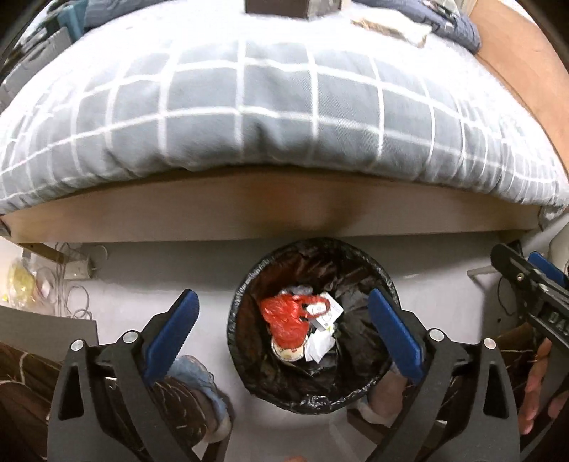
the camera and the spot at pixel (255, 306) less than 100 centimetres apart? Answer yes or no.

Yes

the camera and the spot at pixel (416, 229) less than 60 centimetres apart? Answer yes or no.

Yes

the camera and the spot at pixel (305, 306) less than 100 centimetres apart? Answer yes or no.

Yes

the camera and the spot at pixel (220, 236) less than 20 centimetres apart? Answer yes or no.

No

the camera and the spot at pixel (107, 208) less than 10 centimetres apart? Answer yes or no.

No

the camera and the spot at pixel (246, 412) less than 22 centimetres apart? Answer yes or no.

No

